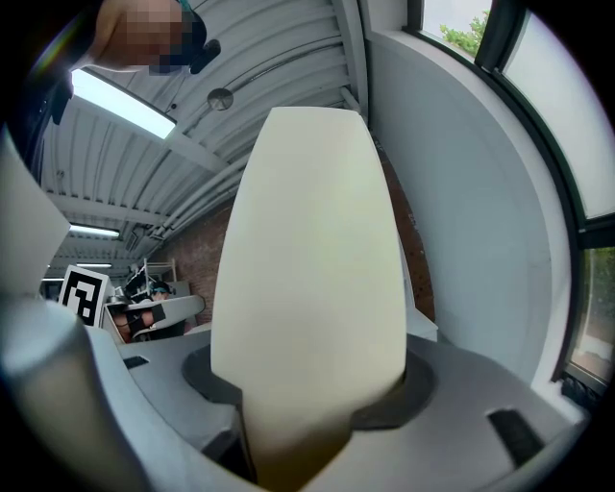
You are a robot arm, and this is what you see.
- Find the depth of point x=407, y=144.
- About 94.9 centimetres.
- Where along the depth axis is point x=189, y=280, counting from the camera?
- About 216.1 centimetres.
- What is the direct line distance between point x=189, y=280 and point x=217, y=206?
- About 143.5 centimetres.
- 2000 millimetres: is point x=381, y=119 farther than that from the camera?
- No.
